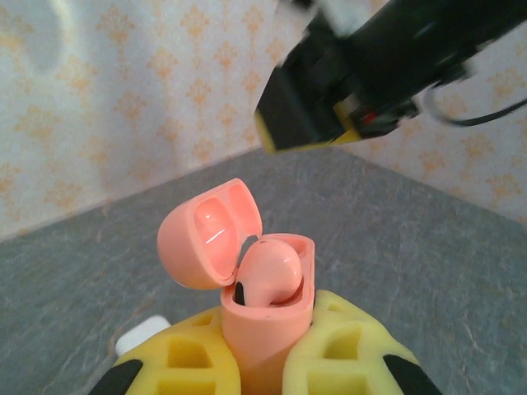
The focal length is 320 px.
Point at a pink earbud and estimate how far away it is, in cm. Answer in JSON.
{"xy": [269, 271], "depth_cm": 7.1}
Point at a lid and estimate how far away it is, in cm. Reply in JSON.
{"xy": [207, 265], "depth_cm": 6.6}
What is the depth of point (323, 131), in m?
0.21
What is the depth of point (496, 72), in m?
0.58
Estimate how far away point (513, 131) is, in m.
0.59
